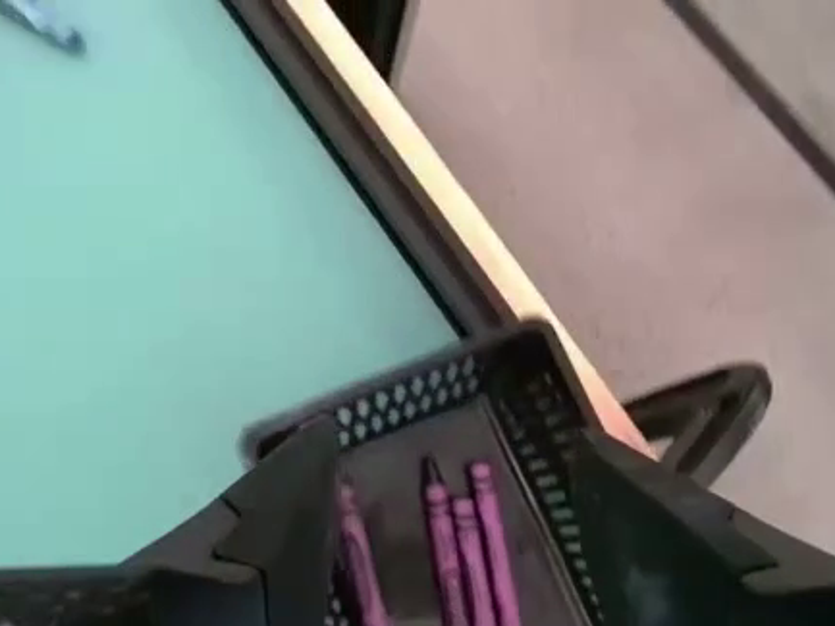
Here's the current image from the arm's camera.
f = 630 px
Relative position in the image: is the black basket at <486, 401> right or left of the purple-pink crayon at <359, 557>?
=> right
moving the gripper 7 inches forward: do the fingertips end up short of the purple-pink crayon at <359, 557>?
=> no
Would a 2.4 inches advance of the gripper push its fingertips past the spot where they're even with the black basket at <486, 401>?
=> no
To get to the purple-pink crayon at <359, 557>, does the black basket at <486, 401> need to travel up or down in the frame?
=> down
